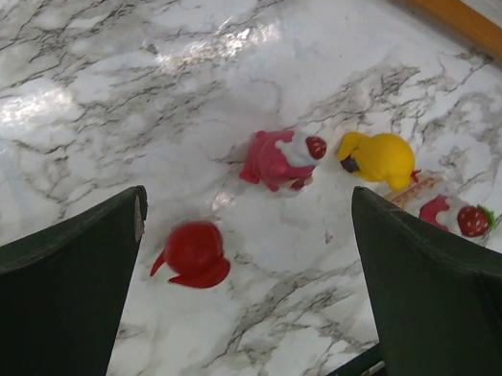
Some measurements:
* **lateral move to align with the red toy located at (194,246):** Left by 3.1 cm.
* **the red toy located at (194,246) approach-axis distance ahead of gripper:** 0.9 cm.
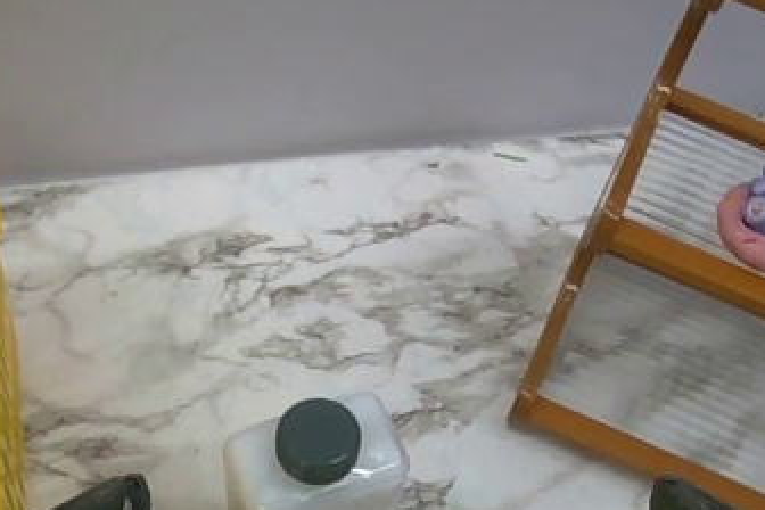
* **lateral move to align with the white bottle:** Left by 4.3 cm.
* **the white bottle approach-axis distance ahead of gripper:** 13.0 cm.
